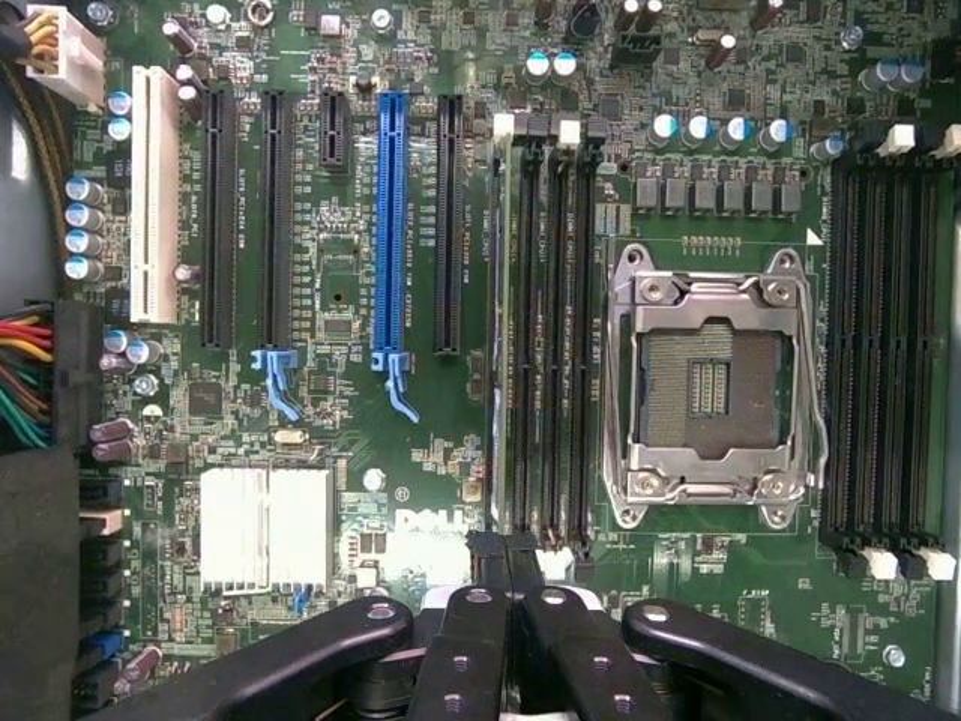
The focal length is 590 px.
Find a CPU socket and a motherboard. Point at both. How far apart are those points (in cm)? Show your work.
CPU socket: at (712, 413), depth ≈ 21.6 cm
Motherboard: at (586, 274), depth ≈ 21.5 cm
Gap in the image plane ≈ 6.9 cm
Depth gap = 21.6 − 21.5 = 0.1 cm
Straight-line distance = √(gap in the image plane² + depth gap²) = √(6.9² + 0.1²) = 6.9 cm
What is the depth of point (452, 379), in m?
0.217
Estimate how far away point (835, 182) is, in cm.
21.5
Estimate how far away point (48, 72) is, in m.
0.188
